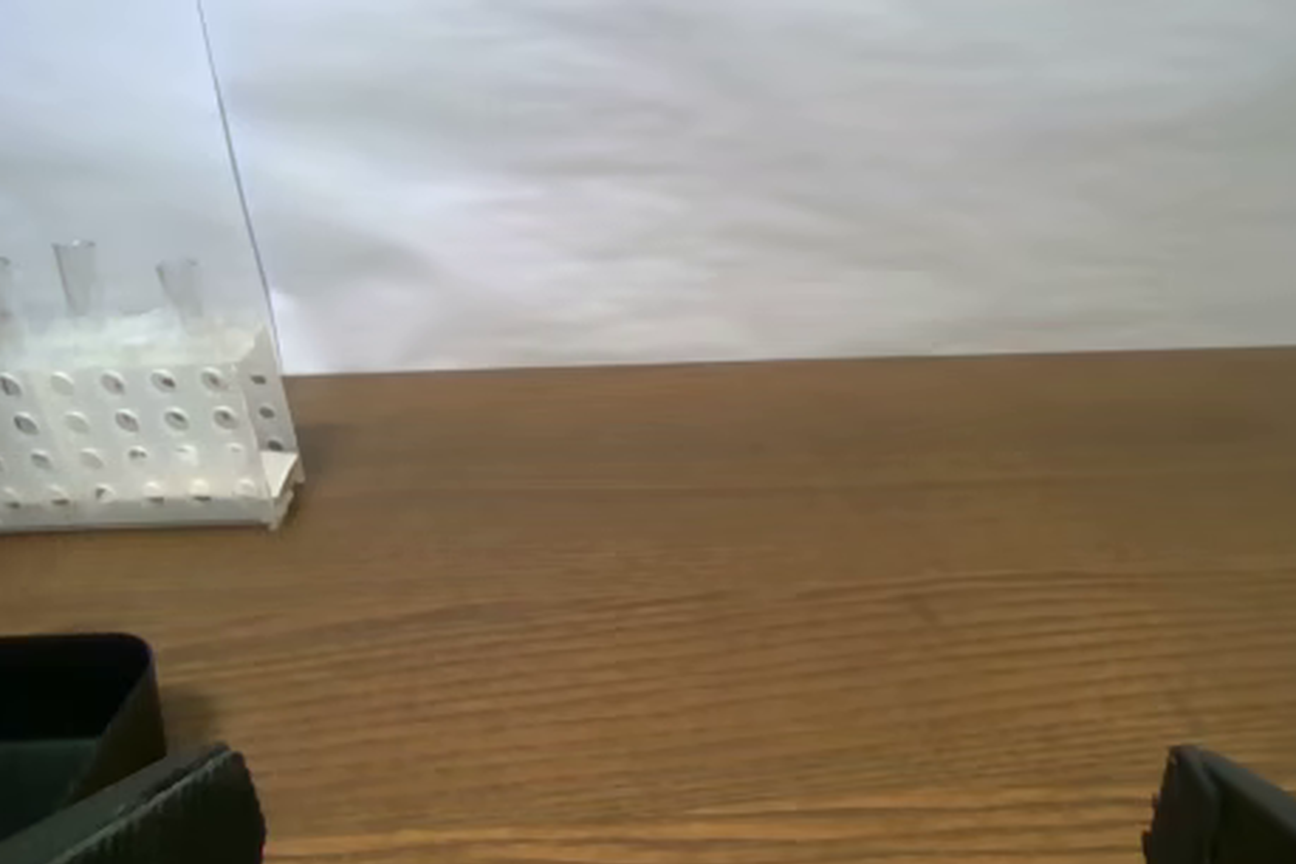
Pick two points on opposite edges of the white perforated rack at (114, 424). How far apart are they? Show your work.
Real size ≈ 9.4 cm
Opposite edges: (54, 332), (62, 527)
Apparent size = √((62 - 54)² + (527 - 332)²) = 195 px
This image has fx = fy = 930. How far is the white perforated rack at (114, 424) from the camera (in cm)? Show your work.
Distance = focal length · real size / apparent size = 930 · 9.4 / 195 = 44.8 cm
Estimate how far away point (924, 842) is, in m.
0.303
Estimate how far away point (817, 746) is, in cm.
33.9
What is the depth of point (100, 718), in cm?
33.4
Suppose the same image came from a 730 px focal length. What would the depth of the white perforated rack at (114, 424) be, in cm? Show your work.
Distance = focal length · real size / apparent size = 730 · 9.4 / 195 = 35.2 cm
